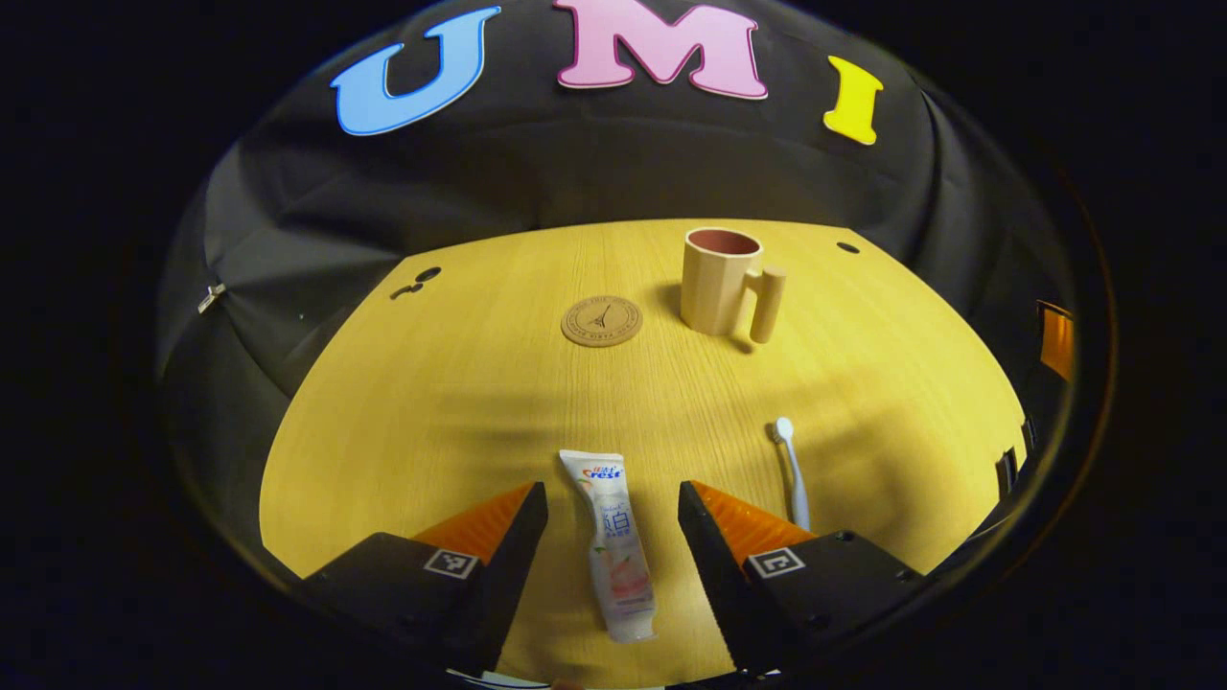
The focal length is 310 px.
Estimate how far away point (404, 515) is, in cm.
17.7
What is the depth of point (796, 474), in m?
0.179
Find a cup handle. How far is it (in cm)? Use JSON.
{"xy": [764, 281], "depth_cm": 22.1}
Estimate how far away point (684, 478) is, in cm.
20.3
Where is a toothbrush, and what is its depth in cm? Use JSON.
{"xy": [781, 429], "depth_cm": 20.6}
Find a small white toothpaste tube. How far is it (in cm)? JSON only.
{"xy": [594, 468], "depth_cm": 19.4}
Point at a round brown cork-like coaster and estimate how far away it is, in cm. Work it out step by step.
Position in the image: (602, 322)
Edge pixels: (563, 321), (641, 321)
Size in the image = 641 − 563 = 78 px
Actual size ≈ 9.2 cm
Depth = focal length × actual size ÷ size in the image = 310 × 9.2 ÷ 78 = 36.6 cm
